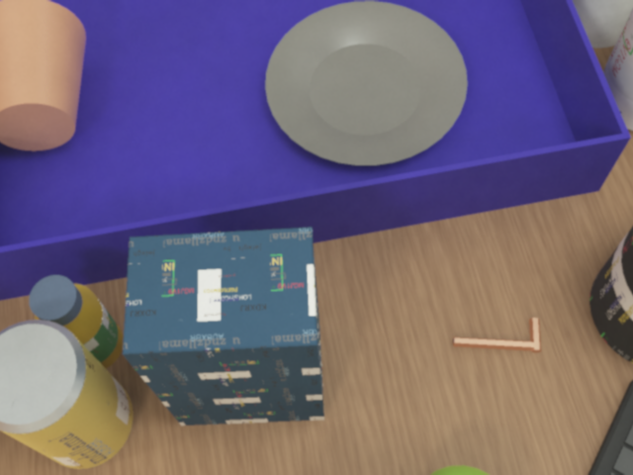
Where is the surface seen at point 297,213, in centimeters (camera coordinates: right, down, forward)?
(-1.3, -1.7, 55.8)

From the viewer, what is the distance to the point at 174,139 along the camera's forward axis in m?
0.648

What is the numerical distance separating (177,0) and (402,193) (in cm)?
29.8

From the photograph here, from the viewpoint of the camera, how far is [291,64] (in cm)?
66.1

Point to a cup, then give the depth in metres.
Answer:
[30,71], 0.585 metres

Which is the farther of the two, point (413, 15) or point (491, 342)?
point (413, 15)

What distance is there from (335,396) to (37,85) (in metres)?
0.314

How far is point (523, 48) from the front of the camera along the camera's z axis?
2.213 feet

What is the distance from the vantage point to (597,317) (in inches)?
21.98

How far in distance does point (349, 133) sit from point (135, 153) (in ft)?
0.568

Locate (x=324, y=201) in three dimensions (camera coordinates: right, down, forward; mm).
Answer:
(6, -25, 550)

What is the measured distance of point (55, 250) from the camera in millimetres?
541

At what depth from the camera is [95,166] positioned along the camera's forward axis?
0.639 m

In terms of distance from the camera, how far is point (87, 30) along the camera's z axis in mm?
700

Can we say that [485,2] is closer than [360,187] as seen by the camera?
No

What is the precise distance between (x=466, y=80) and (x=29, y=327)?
38.4cm

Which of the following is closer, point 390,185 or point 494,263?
point 390,185

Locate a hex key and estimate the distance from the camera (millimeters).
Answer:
(505, 343), 562 millimeters

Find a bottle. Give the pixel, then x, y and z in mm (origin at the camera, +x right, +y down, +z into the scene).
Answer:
(78, 316), at (-151, 50, 502)

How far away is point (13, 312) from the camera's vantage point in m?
0.590
